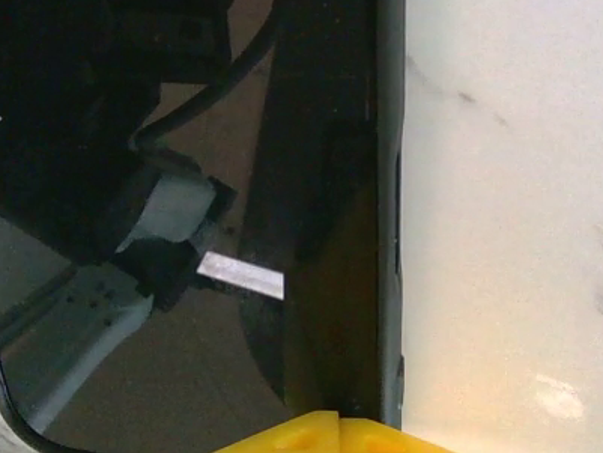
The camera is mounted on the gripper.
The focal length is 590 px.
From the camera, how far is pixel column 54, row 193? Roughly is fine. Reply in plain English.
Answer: Pixel column 54, row 193 sits 10 centimeters from the camera.
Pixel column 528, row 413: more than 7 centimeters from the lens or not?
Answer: Yes.
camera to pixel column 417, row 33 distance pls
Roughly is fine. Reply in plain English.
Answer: The range from the camera to pixel column 417, row 33 is 8 centimeters.
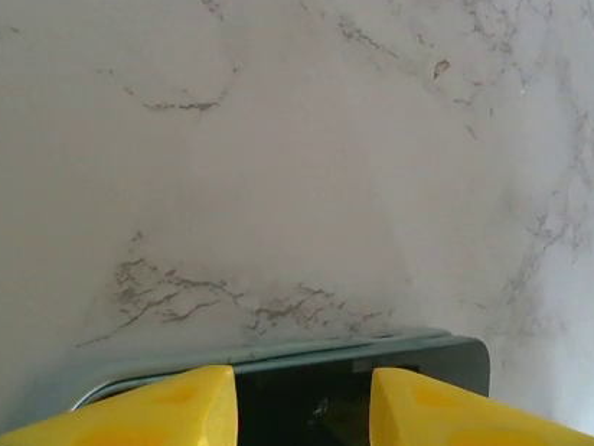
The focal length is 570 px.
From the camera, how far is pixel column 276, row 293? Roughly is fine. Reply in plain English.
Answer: Pixel column 276, row 293 sits 14 centimeters from the camera.
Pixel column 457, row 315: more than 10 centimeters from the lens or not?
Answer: Yes.
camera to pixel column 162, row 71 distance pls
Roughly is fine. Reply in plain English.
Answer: The range from the camera to pixel column 162, row 71 is 11 centimeters.
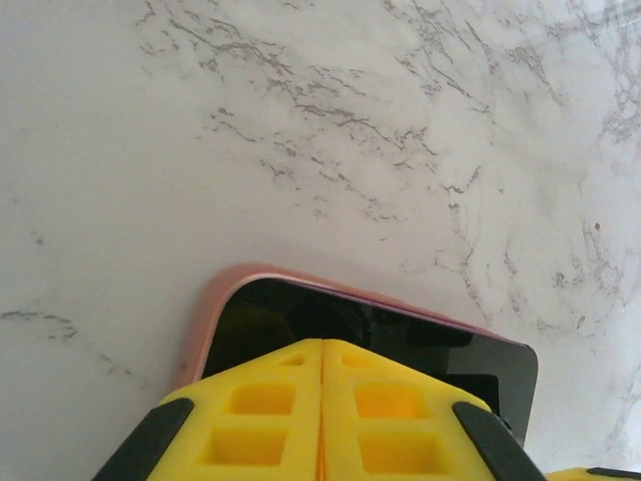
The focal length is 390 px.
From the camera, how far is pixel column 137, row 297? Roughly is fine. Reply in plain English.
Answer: Pixel column 137, row 297 sits 9 centimeters from the camera.
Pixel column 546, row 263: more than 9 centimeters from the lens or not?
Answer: Yes.
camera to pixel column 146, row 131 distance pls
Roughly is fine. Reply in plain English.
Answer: The range from the camera to pixel column 146, row 131 is 9 centimeters.
